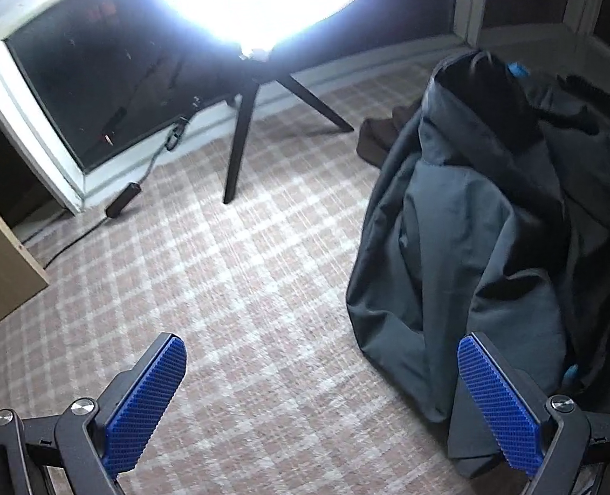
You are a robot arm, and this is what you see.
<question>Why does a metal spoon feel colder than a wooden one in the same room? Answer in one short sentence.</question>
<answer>Metal carries heat away from your hand faster than wood does.</answer>
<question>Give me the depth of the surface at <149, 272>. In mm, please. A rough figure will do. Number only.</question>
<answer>378</answer>
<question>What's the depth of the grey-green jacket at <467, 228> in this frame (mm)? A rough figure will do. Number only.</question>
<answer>239</answer>
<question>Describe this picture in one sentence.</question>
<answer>A gripper with blue pads is held over a checked surface, with a bright lamp on black legs at the back and a heap of dark clothing on the right.</answer>
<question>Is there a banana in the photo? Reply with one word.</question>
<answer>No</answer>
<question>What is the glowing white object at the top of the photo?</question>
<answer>It is a lamp that is switched on.</answer>
